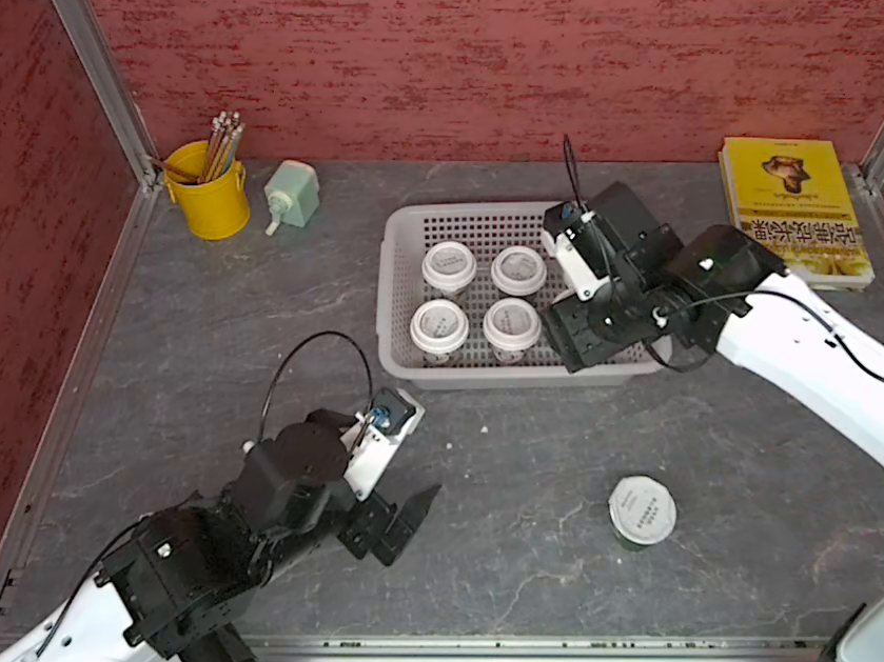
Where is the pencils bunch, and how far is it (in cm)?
(224, 135), 104.2 cm
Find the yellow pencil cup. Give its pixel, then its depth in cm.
(215, 206), 110.1 cm
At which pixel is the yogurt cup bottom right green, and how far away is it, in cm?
(642, 508), 82.3 cm
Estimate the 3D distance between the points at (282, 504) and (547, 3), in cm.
74.5
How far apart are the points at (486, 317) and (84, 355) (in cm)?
57.3
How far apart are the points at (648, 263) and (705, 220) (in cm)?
62.3
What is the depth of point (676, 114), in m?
1.197
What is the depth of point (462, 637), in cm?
81.4
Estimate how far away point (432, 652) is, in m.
0.816
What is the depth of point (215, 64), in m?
1.120
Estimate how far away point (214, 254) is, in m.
1.114
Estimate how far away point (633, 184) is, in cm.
121.9
